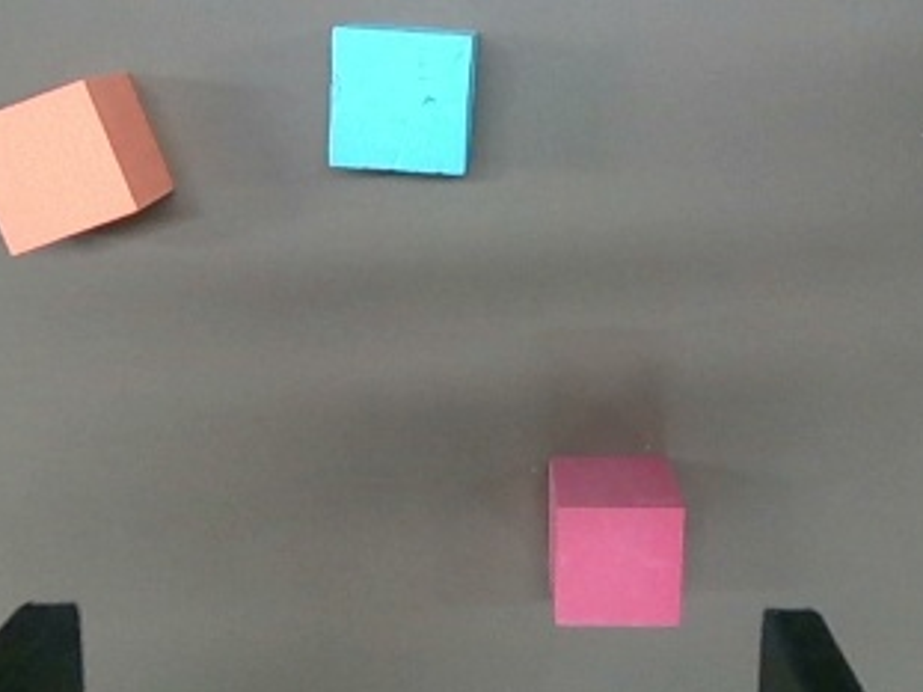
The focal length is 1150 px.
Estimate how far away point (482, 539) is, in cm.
58.3
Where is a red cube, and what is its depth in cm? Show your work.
Position in the image: (615, 539)
Endpoints: (617, 455), (617, 625)
Size in pixels = 625 - 455 = 170 px
Actual size ~ 7.9 cm
Depth = focal length * actual size / size in pixels = 1150 * 7.9 / 170 = 53.4 cm
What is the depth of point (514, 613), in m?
0.590
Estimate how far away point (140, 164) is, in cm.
51.3
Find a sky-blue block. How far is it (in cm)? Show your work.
Position in the image: (405, 99)
Endpoints: (398, 172), (405, 27)
Size in pixels = sqrt((405 - 398)**2 + (172 - 27)**2) = 145 px
Actual size ~ 6.1 cm
Depth = focal length * actual size / size in pixels = 1150 * 6.1 / 145 = 48.4 cm
